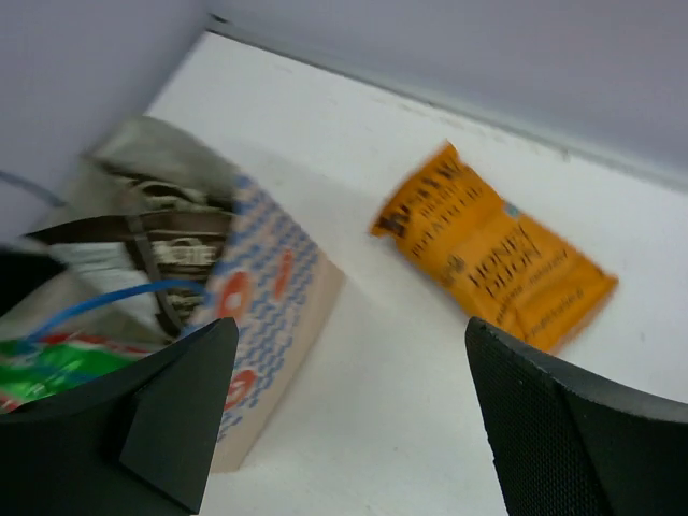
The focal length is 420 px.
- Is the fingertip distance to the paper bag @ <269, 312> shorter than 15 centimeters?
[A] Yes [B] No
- B
